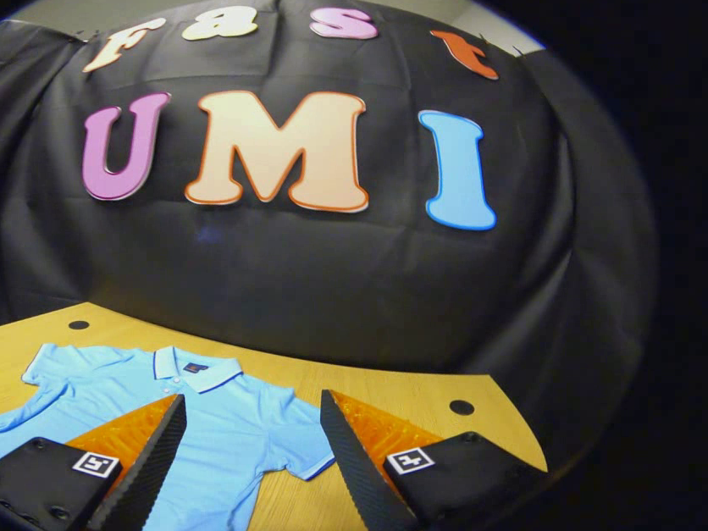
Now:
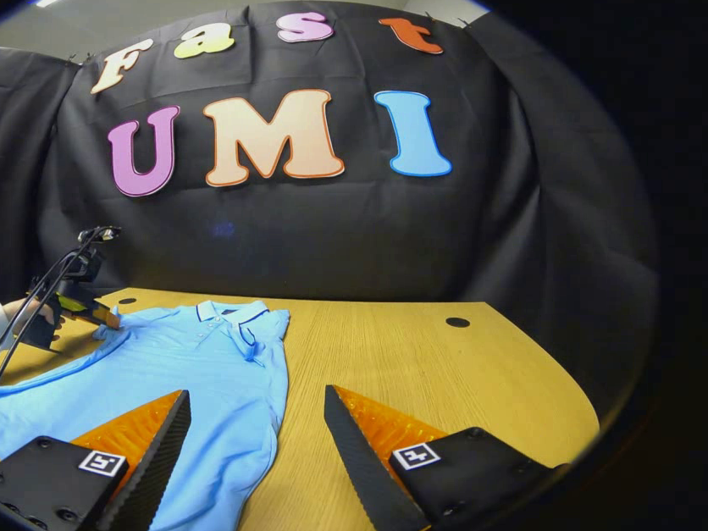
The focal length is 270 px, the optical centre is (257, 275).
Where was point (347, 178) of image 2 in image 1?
[369, 217]
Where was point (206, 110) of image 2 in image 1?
[202, 102]
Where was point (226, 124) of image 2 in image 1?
[224, 123]
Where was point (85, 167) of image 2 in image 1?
[56, 156]
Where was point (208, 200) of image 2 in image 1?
[186, 219]
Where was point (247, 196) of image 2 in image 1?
[236, 222]
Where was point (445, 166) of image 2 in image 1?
[488, 219]
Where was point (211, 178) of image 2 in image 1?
[192, 191]
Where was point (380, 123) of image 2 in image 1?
[422, 150]
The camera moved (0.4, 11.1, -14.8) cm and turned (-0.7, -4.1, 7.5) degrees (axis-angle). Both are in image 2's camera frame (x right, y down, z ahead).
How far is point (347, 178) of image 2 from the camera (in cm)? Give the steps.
Same point in image 1: (369, 217)
Lens distortion: too large to triangulate
Depth by eye ≈ 59.9 cm
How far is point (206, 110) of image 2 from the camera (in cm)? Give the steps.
Same point in image 1: (202, 102)
Lens distortion: too large to triangulate
Depth by eye ≈ 64.2 cm
